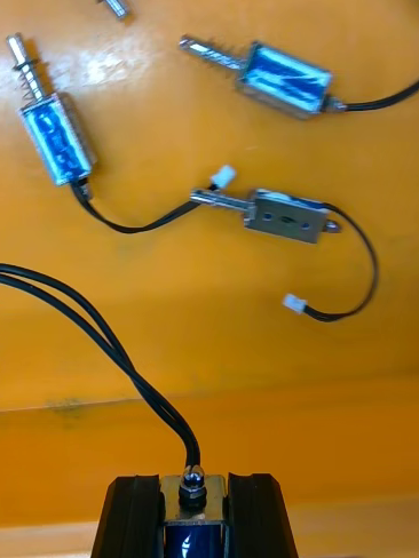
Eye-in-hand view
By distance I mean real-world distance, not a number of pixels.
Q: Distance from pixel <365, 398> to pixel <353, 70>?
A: 14.0cm
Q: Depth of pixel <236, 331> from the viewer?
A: 20.9cm
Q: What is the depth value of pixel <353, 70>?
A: 16.6cm
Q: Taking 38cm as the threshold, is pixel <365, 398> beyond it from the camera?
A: no
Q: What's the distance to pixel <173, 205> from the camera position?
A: 18.5cm
